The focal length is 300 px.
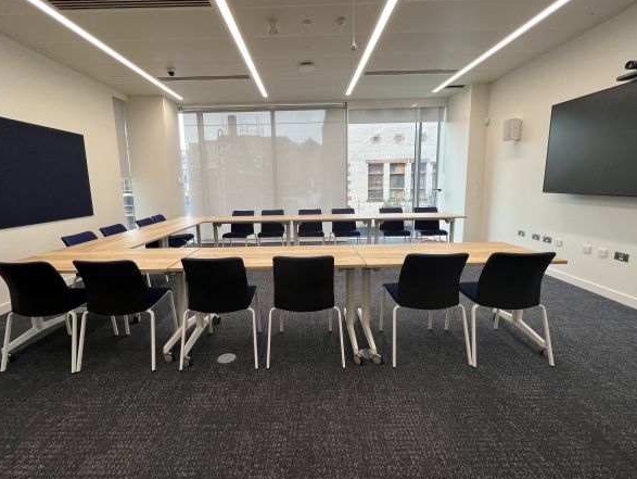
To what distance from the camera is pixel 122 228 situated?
417cm

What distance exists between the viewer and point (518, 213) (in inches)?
200

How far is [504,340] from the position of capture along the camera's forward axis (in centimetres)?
274

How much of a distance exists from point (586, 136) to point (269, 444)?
456cm

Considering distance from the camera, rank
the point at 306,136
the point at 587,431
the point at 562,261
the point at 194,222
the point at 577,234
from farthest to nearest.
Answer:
1. the point at 306,136
2. the point at 194,222
3. the point at 577,234
4. the point at 562,261
5. the point at 587,431

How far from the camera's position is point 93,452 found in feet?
5.16

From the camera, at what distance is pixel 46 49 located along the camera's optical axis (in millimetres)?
3472

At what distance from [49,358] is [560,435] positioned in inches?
142

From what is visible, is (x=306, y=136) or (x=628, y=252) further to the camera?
(x=306, y=136)

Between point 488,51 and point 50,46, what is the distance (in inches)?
222

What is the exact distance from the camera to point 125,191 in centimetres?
583

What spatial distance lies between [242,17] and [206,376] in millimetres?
3382

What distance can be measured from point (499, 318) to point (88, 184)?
228 inches

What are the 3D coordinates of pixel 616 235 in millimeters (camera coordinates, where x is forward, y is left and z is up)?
(3488, -3286, 59)

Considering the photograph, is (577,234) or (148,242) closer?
(148,242)

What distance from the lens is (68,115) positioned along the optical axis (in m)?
4.09

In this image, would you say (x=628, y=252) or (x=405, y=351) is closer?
(x=405, y=351)

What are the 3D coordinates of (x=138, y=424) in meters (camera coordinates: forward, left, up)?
(1.76, 1.08, -1.09)

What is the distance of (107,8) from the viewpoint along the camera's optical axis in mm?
2665

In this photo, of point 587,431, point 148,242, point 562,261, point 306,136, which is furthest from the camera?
point 306,136

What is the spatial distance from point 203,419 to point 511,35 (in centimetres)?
506

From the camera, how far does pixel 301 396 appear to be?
2011mm

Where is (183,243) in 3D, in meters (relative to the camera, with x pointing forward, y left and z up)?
(5.26, 2.44, -0.07)
